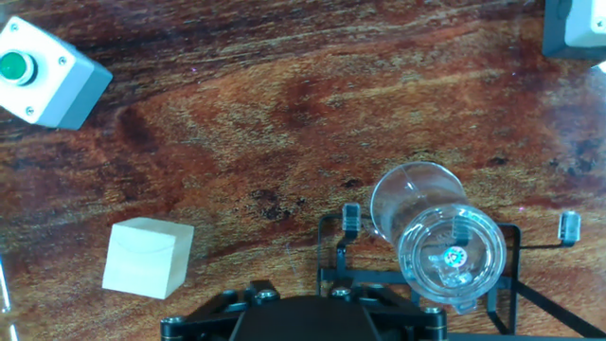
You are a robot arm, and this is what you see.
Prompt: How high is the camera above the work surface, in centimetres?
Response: 44.2

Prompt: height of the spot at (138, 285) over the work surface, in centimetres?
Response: 6.2

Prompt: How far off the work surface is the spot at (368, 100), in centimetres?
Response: 0.0

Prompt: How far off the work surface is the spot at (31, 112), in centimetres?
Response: 7.4

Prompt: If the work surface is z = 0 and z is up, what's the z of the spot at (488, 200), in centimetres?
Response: 0.0

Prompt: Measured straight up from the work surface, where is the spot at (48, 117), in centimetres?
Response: 6.2

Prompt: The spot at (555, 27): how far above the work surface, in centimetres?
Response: 2.4

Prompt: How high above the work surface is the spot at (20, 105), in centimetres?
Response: 7.5

